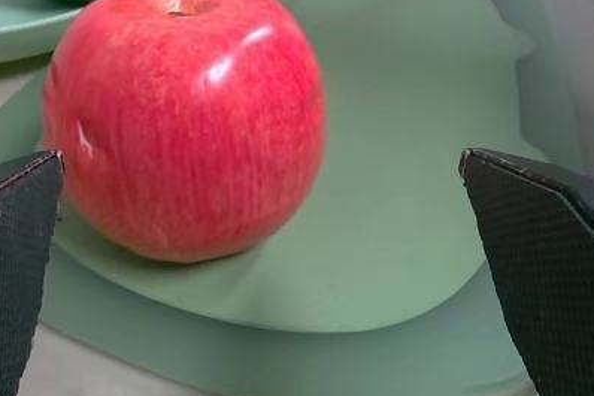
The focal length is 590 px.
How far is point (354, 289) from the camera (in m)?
0.16
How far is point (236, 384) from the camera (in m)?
0.14
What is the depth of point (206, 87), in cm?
13.3
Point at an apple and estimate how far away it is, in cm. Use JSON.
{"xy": [185, 115], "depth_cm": 13.2}
